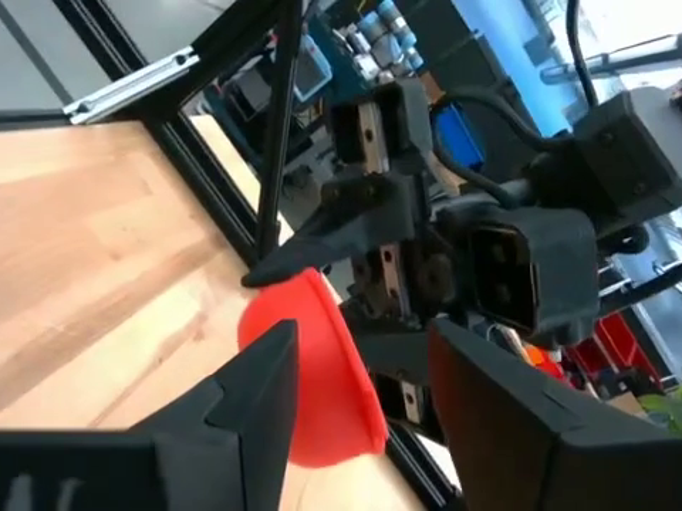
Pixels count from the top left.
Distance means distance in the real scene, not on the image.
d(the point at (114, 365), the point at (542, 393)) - 0.333 metres.
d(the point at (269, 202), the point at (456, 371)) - 0.470 metres.
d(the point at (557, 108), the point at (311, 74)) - 3.119 metres.
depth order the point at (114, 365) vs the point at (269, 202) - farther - The point at (269, 202).
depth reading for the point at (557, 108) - 4.496 metres.
